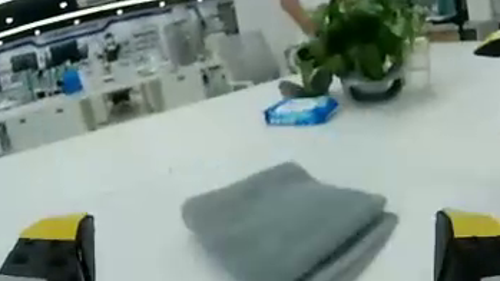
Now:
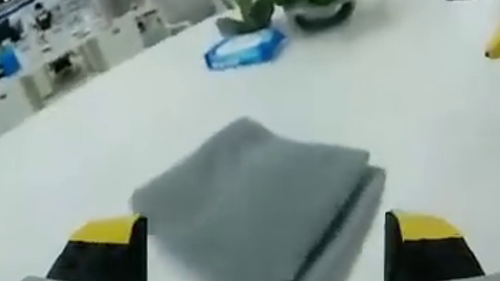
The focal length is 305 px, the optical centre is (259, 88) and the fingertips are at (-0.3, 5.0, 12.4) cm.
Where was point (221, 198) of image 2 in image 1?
[258, 215]
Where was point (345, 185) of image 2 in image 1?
[362, 219]
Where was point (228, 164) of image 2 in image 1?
[270, 192]
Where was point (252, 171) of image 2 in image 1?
[289, 199]
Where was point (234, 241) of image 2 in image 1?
[262, 245]
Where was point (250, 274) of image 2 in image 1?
[269, 268]
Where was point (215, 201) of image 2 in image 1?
[253, 216]
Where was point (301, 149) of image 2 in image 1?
[332, 189]
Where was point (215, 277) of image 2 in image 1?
[240, 267]
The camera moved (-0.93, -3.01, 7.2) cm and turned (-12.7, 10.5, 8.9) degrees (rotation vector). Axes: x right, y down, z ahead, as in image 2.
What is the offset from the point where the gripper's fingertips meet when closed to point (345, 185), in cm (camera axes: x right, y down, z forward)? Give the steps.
Match in image 1: (362, 219)
Lens distortion: too large to triangulate
Estimated depth ≈ 25.3 cm
Right of the camera ≈ 7.6 cm
Down from the camera ≈ 8.6 cm
From the fingertips = (right, down, depth) − fingertips = (7.6, 8.6, 25.3) − (-0.3, 5.0, 12.4) = (7.9, 3.6, 12.9) cm
Would the fingertips close on that exact spot? no
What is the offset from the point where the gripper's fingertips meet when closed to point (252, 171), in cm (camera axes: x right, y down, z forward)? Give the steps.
Match in image 1: (289, 199)
Lens distortion: too large to triangulate
Estimated depth ≈ 29.5 cm
Right of the camera ≈ -0.7 cm
Down from the camera ≈ 8.2 cm
From the fingertips = (right, down, depth) − fingertips = (-0.7, 8.2, 29.5) − (-0.3, 5.0, 12.4) = (-0.4, 3.2, 17.1) cm
Would the fingertips close on that exact spot? no
